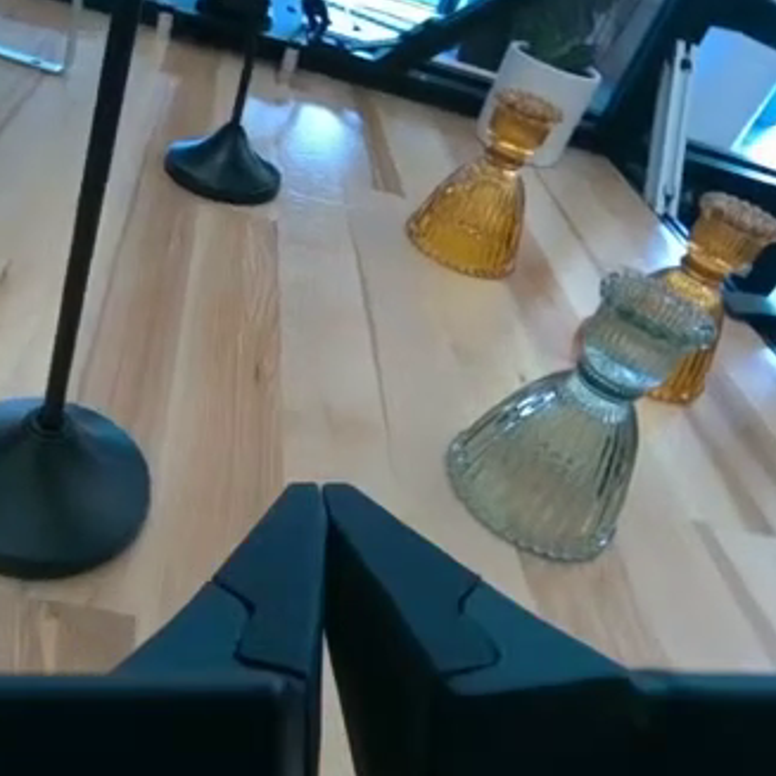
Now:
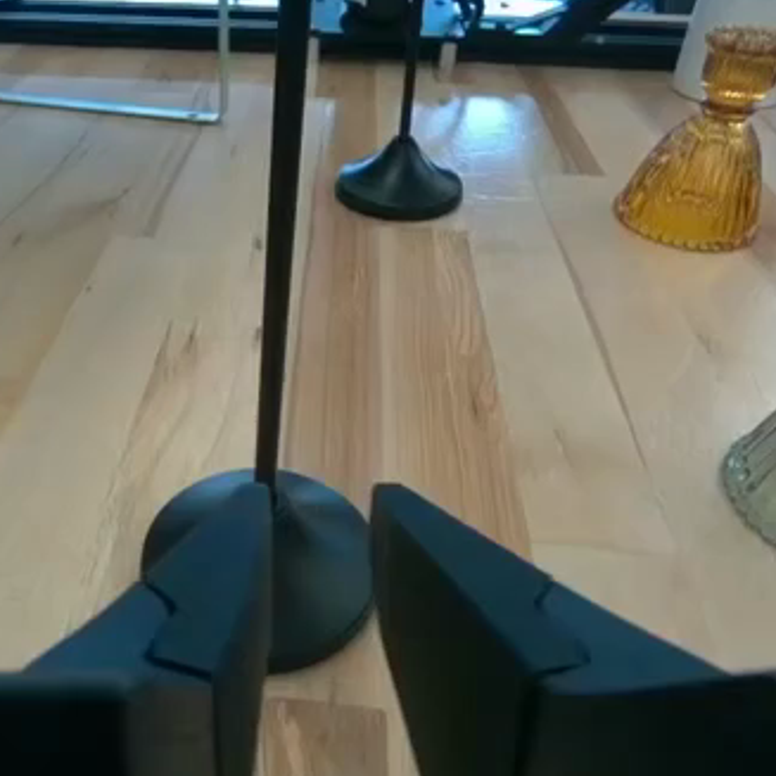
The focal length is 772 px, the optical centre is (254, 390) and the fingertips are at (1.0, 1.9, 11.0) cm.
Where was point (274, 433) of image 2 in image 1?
[66, 364]
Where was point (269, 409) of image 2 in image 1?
[67, 336]
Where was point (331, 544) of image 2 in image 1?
[110, 470]
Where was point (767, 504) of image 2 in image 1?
[474, 480]
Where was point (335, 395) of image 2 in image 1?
[134, 346]
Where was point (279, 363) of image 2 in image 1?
[79, 302]
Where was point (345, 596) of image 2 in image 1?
[116, 516]
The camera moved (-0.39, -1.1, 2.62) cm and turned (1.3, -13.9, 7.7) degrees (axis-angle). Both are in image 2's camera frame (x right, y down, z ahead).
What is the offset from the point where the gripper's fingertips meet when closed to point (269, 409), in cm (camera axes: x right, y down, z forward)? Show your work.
In image 1: (67, 336)
Lens distortion: small
Corrected for the turn = (67, 336) rotated by (-1.3, 13.9, -7.7) degrees = (253, 367)
Parallax in y = 367 - 409 = -42 px
Pixels from centre = 367 - 390 = -23 px
Depth = (focal length * move down - pixels from centre * move ahead) / parallax = (772 * (-1.1) - (-23) * 2.62) / (-42) = (-849.2 - (-60.26)) / (-42) = -788.94 / (-42) = 18.8 cm
Right of the camera = (x - centre x) * depth / focal length = (269 - 254) * 18.8 / 772 = 0.4 cm
Down from the camera = (y - centre y) * depth / focal length = (409 - 390) * 18.8 / 772 = 0.5 cm
From the fingertips = (right, down, depth) - fingertips = (0.4, 0.5, 18.8) - (1.0, 1.9, 11.0) = (-0.6, -1.4, 7.8) cm
Between the fingers? no
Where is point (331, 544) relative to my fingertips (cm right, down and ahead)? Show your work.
In image 1: (110, 470)
Lens distortion: small
Corrected for the turn = (110, 470) rotated by (-1.3, 13.9, -7.7) degrees = (311, 492)
Parallax in y = 492 - 544 = -52 px
Pixels from centre = 492 - 390 = 102 px
Depth = (focal length * move down - pixels from centre * move ahead) / parallax = (772 * (-1.1) - 102 * 2.62) / (-52) = (-849.2 - 267.24) / (-52) = -1116.44 / (-52) = 21.5 cm
Right of the camera = (x - centre x) * depth / focal length = (331 - 254) * 21.5 / 772 = 2.1 cm
Down from the camera = (y - centre y) * depth / focal length = (544 - 390) * 21.5 / 772 = 4.3 cm
From the fingertips = (right, down, depth) - fingertips = (2.1, 4.3, 21.5) - (1.0, 1.9, 11.0) = (1.1, 2.4, 10.5) cm
Between the fingers? no
